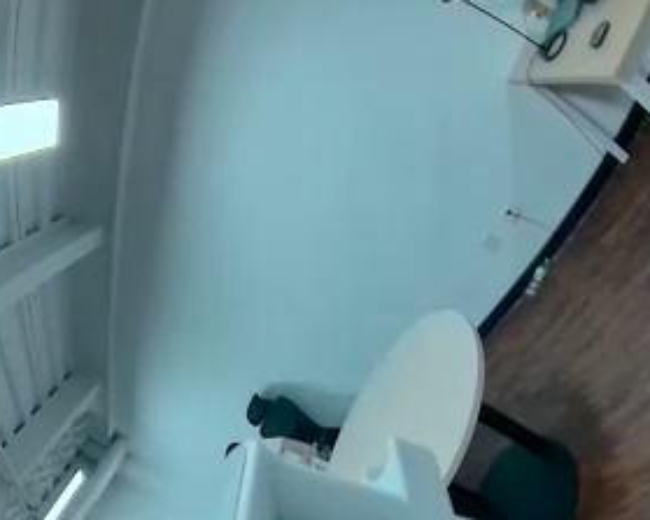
the spot at 476,343 depth value = 1.01 m
dist the spot at 126,192 to the spot at 154,152 = 0.36 m
the spot at 343,152 camera range = 2.07 m
the spot at 126,192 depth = 2.26 m
the spot at 343,152 to the spot at 96,75 straight line = 1.53 m
closest to lens, the spot at 96,75 or the spot at 38,369 = The spot at 96,75
Euclidean distance the spot at 52,232 to the spot at 38,369 = 1.30 m
